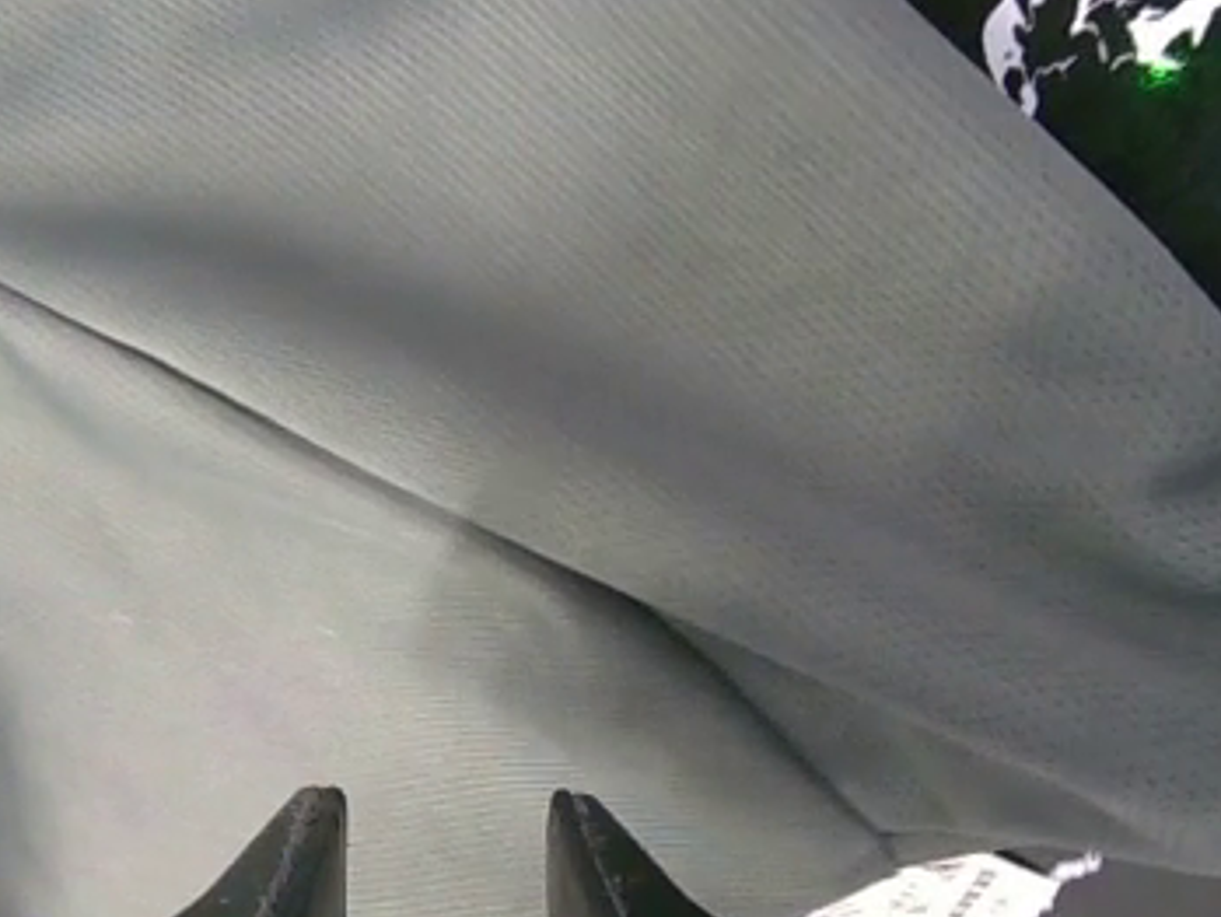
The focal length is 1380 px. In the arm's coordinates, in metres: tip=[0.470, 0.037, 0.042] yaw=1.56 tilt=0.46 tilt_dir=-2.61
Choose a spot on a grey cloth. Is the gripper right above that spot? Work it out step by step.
Grey cloth: pixel (43, 330)
Spot straight below the gripper: (490, 712)
Error right in the image ≈ -0.058 m
Error up in the image ≈ 0.042 m
Image right, in the arm's axes = (cos(yaw), sin(yaw)) = (cos(1.56), sin(1.56)) = (0.011, 1.000)
Image up, in the arm's axes = (-sin(yaw), cos(yaw)) = (-1.000, 0.011)
Move = error right · image right + error up · image up = -0.058 · (0.011, 1.000) + 0.042 · (-1.000, 0.011) = (-0.043, -0.058) m
New position = tip + move = (0.470, 0.037) + (-0.043, -0.058) = (0.427, -0.021) m
Distance to move = √((-0.043)² + (-0.058)²) = 0.072 m
Lined up (within 0.02 m)? 0.072 ≥ 0.02, so no
